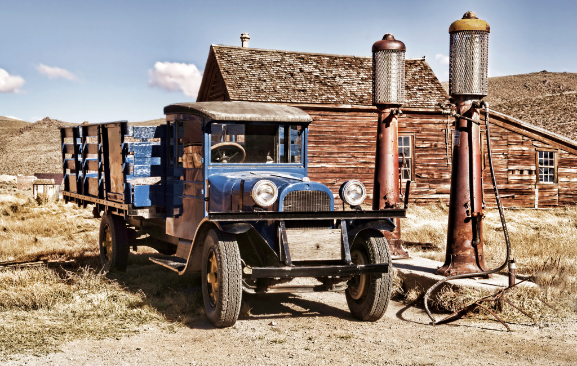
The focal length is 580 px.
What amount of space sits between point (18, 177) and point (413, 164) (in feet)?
57.6

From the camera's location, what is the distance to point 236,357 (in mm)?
4863

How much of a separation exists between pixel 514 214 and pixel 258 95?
8.14 metres

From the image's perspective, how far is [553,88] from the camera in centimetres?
7462

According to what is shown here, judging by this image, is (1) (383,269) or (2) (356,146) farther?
(2) (356,146)

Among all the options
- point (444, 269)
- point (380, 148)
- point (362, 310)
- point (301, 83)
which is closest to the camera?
point (362, 310)

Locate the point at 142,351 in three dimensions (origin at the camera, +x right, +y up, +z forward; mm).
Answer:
(-1262, -1457, 5047)

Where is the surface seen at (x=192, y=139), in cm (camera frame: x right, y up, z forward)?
(-114, 52, 698)

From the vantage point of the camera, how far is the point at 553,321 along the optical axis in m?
6.07

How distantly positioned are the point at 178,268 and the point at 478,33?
468cm

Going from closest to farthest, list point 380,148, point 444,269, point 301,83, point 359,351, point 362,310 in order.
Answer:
point 359,351 < point 362,310 < point 444,269 < point 380,148 < point 301,83

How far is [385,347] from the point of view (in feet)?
17.0

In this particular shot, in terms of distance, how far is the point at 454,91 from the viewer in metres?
7.34

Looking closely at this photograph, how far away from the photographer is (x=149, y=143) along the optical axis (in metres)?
7.56

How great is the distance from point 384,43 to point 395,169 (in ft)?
6.54

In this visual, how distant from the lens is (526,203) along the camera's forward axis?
1942 cm

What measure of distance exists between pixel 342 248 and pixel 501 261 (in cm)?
392

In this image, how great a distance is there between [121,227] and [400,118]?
11.6 metres

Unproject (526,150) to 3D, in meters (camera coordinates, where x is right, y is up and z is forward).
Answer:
(7.87, 1.07, 19.27)

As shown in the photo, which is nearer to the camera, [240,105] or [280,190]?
[280,190]

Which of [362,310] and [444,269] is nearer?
[362,310]

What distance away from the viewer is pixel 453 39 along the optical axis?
7418 millimetres

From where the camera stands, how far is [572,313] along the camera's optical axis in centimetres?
632
